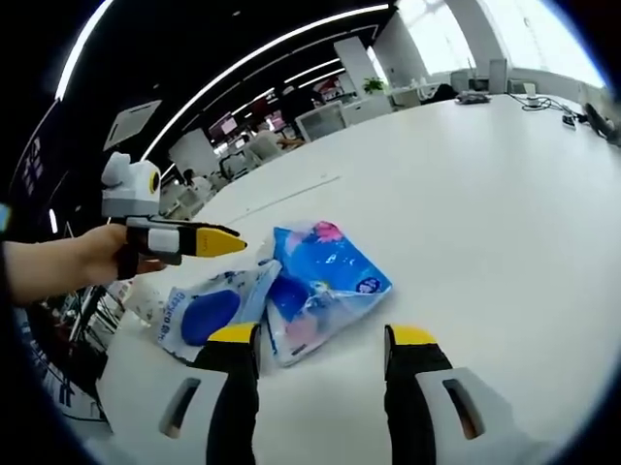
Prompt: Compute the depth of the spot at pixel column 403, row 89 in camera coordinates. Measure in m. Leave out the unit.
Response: 2.236

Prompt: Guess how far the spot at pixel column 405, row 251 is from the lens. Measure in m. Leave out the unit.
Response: 0.170

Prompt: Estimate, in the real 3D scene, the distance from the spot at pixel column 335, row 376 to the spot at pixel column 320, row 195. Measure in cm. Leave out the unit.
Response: 28.2

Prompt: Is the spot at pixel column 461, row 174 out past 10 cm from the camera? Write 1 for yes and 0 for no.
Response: 1

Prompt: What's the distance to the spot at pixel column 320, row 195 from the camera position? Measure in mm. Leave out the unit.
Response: 343

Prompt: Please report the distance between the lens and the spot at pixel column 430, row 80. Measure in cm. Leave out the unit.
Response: 269.2

